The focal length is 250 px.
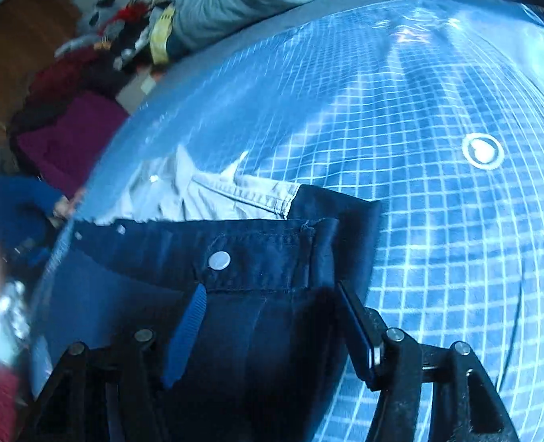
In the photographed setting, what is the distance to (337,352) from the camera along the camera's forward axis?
0.373 feet

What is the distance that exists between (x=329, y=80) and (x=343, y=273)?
0.890ft

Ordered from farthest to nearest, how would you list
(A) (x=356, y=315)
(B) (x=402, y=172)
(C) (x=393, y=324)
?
(B) (x=402, y=172) > (C) (x=393, y=324) > (A) (x=356, y=315)

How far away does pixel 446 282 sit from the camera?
0.118 meters

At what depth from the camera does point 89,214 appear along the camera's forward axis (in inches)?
20.96

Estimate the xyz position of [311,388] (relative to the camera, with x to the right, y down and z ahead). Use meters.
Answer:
(0.021, 0.087, 0.107)

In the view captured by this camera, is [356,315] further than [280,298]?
No

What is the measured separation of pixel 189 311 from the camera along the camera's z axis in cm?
9.4

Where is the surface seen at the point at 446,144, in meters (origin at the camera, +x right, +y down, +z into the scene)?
(0.144, -0.064, 0.160)

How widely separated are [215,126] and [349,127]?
224mm

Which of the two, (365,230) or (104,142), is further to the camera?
(104,142)

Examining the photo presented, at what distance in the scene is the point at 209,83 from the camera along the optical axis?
1.723ft

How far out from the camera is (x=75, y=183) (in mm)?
828

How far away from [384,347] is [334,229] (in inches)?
3.83

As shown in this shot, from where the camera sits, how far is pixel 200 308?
105 mm

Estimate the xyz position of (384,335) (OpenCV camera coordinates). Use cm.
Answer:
(3.9, 4.0, 7.3)

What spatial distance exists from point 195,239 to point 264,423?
15.6cm

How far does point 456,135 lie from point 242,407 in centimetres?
25.4

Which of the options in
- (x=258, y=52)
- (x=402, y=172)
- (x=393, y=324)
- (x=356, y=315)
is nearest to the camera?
(x=356, y=315)

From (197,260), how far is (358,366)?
0.501 ft

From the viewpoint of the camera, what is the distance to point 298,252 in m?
0.158

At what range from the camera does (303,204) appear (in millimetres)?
187

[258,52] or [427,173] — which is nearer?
[427,173]
